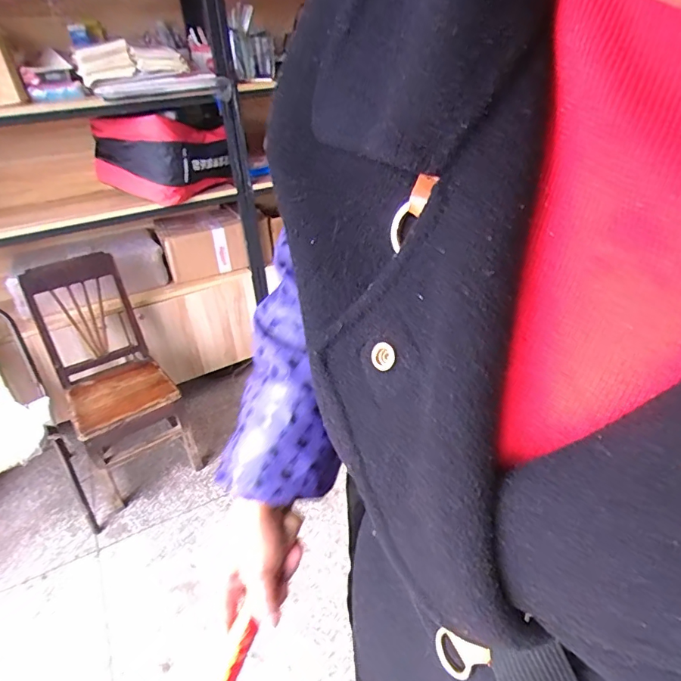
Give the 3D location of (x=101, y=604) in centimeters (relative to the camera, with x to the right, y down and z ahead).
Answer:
(-62.2, 68.7, 121.5)

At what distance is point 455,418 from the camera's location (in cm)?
15.1

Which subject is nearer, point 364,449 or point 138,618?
point 364,449

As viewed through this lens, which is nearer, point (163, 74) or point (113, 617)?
point (113, 617)

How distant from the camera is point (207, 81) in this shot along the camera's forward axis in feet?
4.740

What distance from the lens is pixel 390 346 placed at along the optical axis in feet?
0.610

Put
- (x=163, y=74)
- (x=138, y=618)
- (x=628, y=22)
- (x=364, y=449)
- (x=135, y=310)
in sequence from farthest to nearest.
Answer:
1. (x=135, y=310)
2. (x=163, y=74)
3. (x=138, y=618)
4. (x=364, y=449)
5. (x=628, y=22)

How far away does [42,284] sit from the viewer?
1456 mm

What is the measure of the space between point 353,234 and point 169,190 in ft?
4.686

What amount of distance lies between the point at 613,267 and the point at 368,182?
0.336 ft

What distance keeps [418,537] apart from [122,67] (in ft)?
5.584

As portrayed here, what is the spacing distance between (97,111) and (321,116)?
1532 mm

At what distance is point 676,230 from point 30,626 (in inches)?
62.27

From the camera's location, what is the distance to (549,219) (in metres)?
0.159

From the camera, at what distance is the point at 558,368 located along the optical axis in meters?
0.160

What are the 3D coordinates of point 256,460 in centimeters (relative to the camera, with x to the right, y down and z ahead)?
(-6.6, 9.4, 36.8)

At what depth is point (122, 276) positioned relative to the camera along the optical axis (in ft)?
5.091

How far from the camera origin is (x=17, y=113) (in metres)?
1.534

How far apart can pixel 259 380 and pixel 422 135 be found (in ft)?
0.876

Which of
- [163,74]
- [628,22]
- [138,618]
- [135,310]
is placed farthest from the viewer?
[135,310]

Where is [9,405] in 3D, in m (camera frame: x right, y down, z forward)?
(-1.002, 0.198, 1.416)

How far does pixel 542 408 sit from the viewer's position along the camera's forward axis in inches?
6.44

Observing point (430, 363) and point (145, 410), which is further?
point (145, 410)
